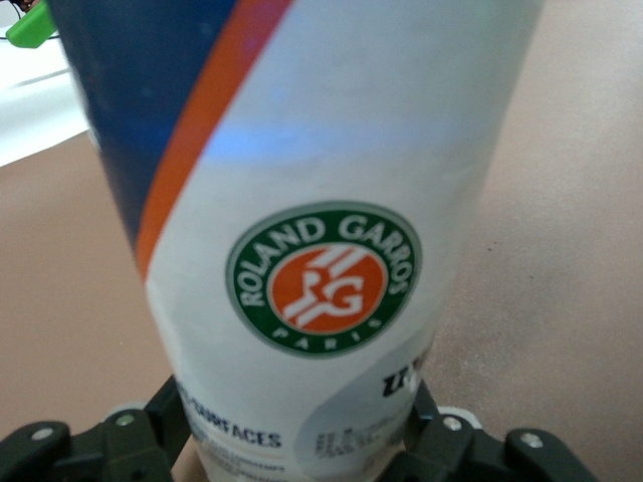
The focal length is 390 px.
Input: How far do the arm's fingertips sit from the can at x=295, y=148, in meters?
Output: 0.134m.
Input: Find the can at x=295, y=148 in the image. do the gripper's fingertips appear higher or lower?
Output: Lower.
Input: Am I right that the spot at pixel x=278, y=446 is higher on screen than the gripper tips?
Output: No.
